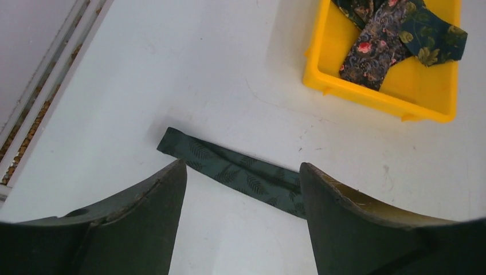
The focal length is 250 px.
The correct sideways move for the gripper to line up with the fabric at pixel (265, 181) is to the right.
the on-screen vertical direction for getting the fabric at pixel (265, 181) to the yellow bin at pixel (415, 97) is up
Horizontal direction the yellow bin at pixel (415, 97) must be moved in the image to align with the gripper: left.
